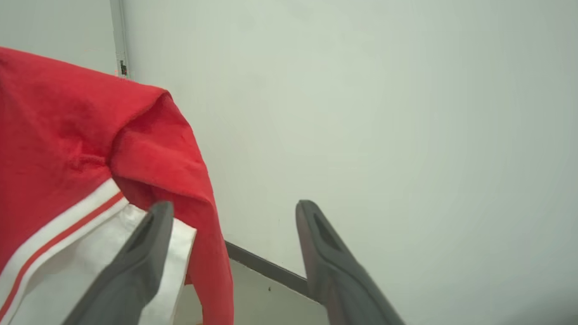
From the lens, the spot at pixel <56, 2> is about 62.2 centimetres away.
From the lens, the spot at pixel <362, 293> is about 7.2 centimetres away.
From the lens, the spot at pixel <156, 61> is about 76.8 centimetres away.
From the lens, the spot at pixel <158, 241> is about 8.6 centimetres away.
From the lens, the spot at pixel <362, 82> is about 55.7 centimetres away.
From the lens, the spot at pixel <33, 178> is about 14.6 centimetres away.
